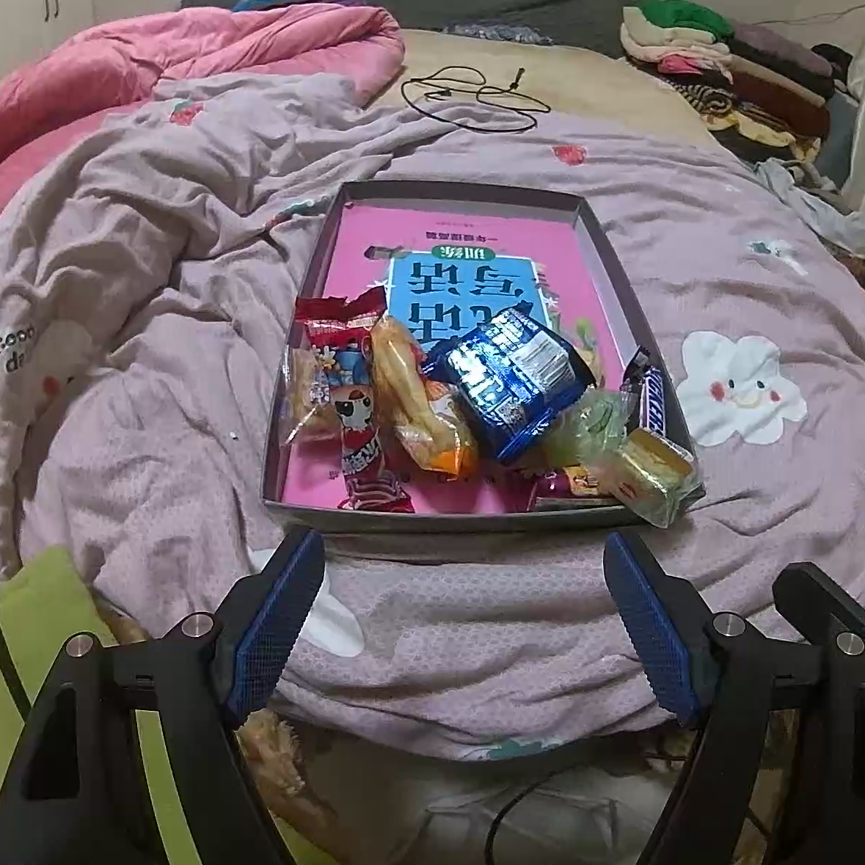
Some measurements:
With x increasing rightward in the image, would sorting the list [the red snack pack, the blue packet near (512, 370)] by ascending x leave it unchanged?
Yes
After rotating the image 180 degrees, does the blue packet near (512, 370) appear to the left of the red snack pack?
Yes
